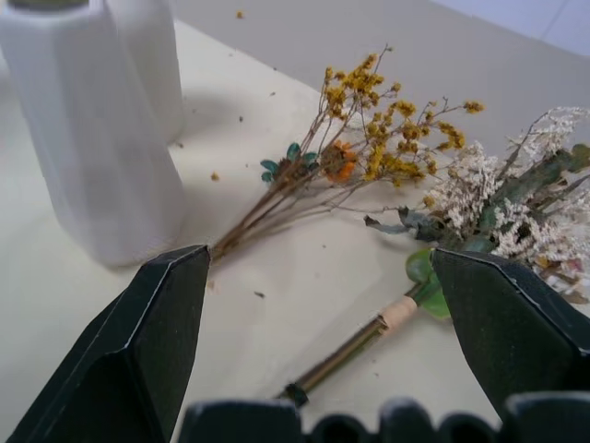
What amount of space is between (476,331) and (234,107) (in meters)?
0.33

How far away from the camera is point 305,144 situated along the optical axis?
0.33 m

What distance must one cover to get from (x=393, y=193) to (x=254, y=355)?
7.02 inches

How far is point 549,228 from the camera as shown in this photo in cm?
23.7

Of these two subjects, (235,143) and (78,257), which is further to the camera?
(235,143)

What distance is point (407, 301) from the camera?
24.9 cm

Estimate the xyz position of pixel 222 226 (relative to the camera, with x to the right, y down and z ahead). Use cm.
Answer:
(-5.0, 0.4, 26.9)

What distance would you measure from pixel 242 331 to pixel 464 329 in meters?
0.16

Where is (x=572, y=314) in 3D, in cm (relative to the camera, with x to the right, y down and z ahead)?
(5.0, 1.7, 6.4)

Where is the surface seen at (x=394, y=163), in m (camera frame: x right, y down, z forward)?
(0.091, -0.050, 0.317)

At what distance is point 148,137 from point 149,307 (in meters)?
0.16

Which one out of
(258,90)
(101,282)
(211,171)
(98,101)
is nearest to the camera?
(98,101)

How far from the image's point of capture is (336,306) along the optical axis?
241 mm

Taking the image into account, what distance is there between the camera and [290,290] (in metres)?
0.24

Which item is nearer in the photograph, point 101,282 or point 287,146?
point 101,282

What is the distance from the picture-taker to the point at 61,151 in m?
0.18

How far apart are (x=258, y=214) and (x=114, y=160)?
0.379 ft

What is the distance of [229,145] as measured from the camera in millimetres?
326

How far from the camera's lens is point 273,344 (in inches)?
8.66

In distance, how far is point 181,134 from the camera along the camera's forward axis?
0.33 meters

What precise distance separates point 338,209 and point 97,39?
197 millimetres

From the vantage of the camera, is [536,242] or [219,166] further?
[219,166]

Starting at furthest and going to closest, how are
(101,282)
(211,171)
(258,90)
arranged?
(258,90) → (211,171) → (101,282)
